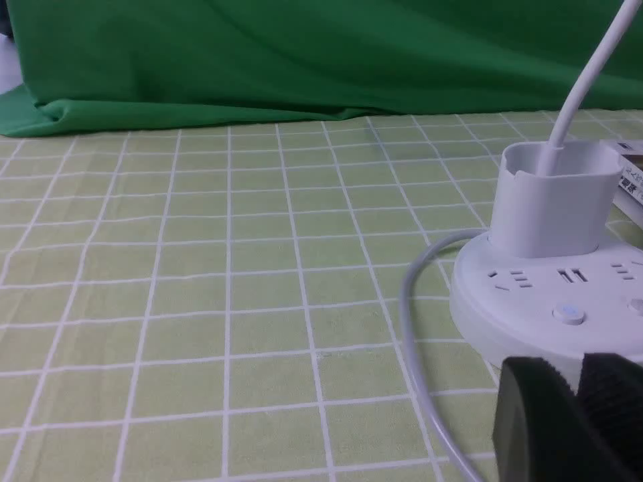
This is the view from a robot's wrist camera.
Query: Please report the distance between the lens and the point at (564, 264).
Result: The camera is separated from the point at (564, 264) by 14.2 inches.
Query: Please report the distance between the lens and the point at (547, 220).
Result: The camera is separated from the point at (547, 220) by 13.8 inches.
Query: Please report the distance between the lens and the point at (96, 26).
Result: The camera is separated from the point at (96, 26) by 23.7 inches.
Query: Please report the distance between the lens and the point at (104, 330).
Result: The camera is separated from the point at (104, 330) by 14.2 inches.
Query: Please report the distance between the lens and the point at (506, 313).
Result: The camera is separated from the point at (506, 313) by 12.8 inches.
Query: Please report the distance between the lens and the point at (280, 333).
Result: The camera is separated from the point at (280, 333) by 14.0 inches.
